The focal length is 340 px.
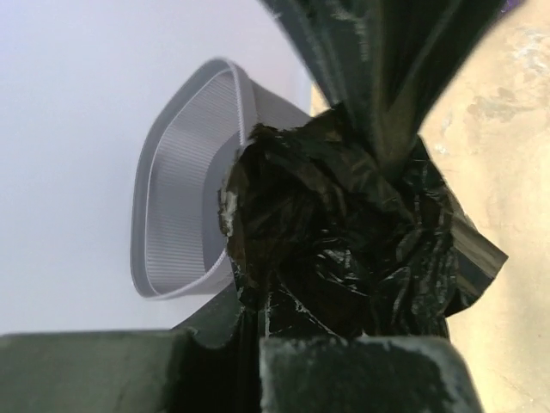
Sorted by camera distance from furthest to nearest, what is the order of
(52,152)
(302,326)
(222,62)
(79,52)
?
(79,52) → (52,152) → (222,62) → (302,326)

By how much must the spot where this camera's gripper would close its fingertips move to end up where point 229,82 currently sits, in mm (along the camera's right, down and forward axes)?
(-51, -171, 239)

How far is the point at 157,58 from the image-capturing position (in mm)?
511

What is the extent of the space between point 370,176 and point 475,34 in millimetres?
54

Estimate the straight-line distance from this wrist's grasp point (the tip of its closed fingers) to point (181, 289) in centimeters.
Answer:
19.1

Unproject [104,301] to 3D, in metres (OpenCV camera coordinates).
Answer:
(-0.225, 0.118, 0.425)

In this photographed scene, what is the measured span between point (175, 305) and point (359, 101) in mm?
458

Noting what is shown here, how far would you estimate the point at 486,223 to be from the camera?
40.2 cm

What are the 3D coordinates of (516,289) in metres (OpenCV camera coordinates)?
(0.262, 0.089, 0.368)

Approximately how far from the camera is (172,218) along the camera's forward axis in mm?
481

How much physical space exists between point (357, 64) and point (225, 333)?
0.245 ft

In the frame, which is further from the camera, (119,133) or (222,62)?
(119,133)

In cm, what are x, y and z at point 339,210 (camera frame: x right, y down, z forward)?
(2.0, 0.0, 11.2)

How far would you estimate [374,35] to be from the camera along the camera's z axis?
0.079 m

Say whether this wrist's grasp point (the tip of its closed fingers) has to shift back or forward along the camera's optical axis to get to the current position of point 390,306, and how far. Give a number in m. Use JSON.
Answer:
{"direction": "back", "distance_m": 0.036}

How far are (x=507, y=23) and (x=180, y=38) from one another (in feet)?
1.545

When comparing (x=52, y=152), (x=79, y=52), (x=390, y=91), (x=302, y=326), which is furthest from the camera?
(x=79, y=52)

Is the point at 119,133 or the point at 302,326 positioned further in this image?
the point at 119,133

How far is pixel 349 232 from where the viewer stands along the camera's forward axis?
11.4 centimetres

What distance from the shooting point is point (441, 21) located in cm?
9.4

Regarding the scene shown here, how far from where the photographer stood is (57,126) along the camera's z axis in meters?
0.414

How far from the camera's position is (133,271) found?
411 millimetres

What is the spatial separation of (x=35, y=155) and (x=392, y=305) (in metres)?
0.448

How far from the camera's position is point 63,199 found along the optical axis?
41.0 centimetres

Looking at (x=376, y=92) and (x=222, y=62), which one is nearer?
(x=376, y=92)

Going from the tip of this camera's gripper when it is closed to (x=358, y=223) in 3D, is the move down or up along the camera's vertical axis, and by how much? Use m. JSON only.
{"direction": "up", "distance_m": 0.020}

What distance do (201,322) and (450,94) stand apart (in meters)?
0.501
